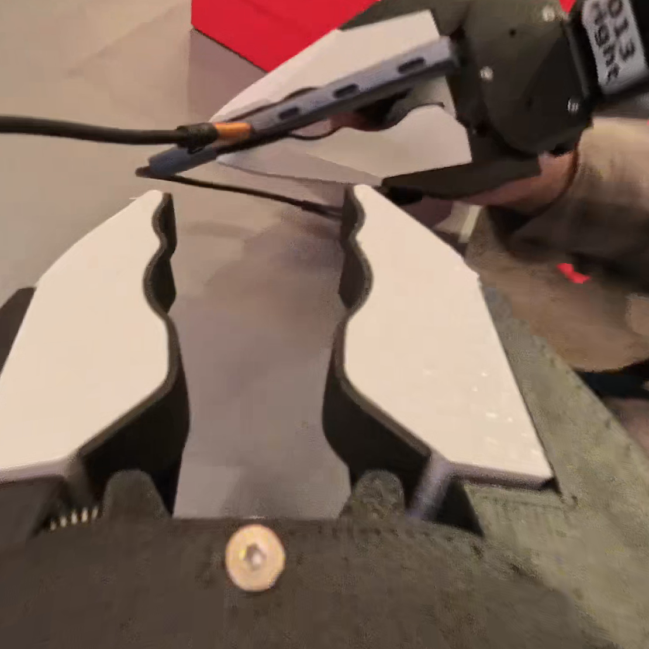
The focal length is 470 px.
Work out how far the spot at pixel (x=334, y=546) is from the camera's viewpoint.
About 5.6 cm.

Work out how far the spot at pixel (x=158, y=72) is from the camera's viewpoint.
About 32.1 cm.

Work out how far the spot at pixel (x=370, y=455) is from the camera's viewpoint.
About 7.6 cm.

